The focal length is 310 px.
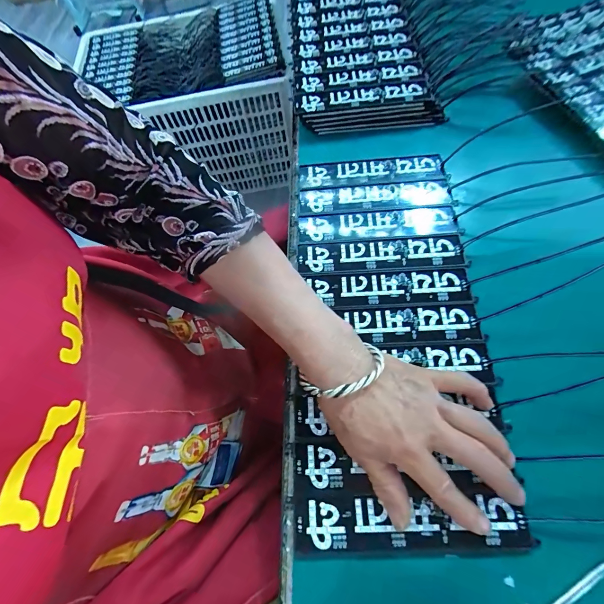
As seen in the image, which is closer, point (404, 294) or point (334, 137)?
point (404, 294)

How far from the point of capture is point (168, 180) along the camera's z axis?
23.8 centimetres

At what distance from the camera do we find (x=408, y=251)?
0.33m

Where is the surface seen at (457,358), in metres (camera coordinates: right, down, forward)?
(0.141, 0.051, 0.281)

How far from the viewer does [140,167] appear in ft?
0.76

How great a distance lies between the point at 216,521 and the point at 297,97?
49.3 centimetres

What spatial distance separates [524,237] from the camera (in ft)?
1.07

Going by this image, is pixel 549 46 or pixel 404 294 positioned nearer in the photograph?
pixel 404 294

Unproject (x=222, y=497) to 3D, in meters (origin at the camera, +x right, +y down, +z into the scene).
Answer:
(-0.075, 0.184, 0.291)

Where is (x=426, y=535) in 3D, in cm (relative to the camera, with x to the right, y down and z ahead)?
(9.3, 17.4, 23.1)

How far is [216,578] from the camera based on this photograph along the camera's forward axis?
0.839 ft

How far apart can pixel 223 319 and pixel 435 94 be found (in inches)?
16.25

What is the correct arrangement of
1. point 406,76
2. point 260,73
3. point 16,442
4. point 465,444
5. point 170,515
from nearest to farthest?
point 16,442, point 465,444, point 170,515, point 406,76, point 260,73

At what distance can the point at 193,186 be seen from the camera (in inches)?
9.45

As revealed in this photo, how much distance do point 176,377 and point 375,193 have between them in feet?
0.97

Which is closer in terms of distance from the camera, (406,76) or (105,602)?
(105,602)

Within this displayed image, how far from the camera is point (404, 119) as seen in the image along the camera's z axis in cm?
41.8

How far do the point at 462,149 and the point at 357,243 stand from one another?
0.17 metres

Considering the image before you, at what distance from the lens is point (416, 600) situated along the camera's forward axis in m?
0.22

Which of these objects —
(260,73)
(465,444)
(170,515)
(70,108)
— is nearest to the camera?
(70,108)

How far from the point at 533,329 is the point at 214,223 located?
307mm

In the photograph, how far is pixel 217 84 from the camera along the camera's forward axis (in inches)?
38.70

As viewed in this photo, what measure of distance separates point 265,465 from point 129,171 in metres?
0.29
